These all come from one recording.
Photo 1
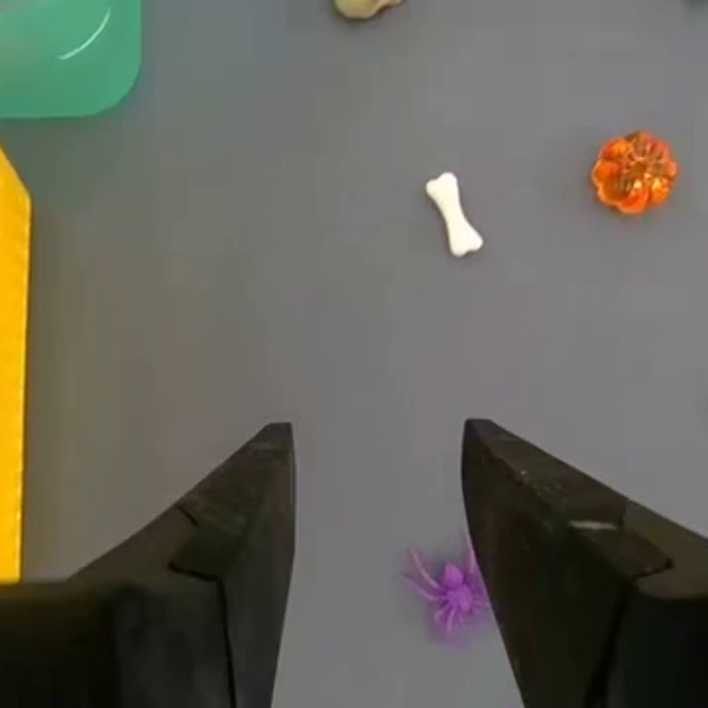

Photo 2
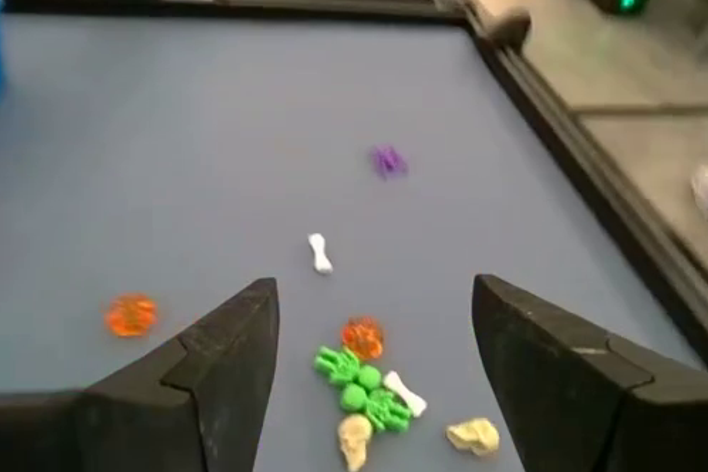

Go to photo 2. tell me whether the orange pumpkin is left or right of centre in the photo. Left
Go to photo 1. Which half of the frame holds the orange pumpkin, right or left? Right
